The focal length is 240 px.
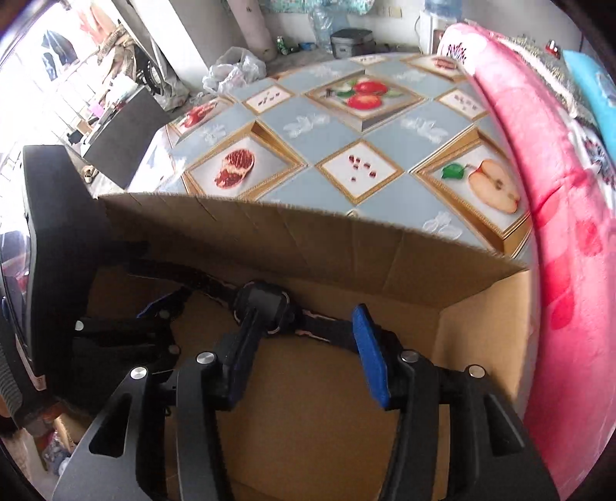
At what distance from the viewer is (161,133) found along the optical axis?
0.356 metres

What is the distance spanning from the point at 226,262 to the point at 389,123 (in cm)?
24.3

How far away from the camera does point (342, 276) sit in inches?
6.11

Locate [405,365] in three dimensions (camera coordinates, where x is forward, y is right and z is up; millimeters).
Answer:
(73, 36, -39)

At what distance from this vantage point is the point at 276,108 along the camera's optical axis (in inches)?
11.61

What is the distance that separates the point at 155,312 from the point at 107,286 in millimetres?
104

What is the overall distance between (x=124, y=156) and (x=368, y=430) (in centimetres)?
161.1

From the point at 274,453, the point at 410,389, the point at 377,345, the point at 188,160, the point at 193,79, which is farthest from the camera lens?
the point at 193,79

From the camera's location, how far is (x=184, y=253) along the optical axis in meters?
0.230

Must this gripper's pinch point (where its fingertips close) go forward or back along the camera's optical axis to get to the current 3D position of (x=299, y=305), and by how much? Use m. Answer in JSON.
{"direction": "forward", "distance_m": 0.057}

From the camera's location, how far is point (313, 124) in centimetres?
26.6

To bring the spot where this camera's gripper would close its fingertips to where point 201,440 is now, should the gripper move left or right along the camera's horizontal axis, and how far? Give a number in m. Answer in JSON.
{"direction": "left", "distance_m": 0.028}

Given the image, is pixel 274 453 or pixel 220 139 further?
pixel 220 139

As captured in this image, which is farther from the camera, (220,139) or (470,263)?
(220,139)

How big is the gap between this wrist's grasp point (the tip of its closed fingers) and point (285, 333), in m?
0.058

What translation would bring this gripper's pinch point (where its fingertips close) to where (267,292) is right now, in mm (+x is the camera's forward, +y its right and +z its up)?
(51, -31, 8)

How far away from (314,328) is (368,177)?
0.501 feet

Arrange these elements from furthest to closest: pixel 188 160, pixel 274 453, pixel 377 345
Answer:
pixel 188 160, pixel 274 453, pixel 377 345

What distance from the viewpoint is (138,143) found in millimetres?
1053

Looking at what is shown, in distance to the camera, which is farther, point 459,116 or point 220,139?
point 220,139

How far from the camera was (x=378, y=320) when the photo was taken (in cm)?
17.1

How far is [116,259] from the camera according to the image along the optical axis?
0.147 m

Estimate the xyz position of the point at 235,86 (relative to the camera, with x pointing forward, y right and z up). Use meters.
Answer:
(1.163, -0.439, 1.054)

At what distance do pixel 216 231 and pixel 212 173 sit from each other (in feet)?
0.547

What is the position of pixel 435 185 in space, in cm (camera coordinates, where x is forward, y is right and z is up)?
(20.0, 12.7, 6.8)

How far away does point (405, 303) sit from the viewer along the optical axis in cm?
16.9

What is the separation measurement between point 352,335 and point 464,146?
0.773 feet
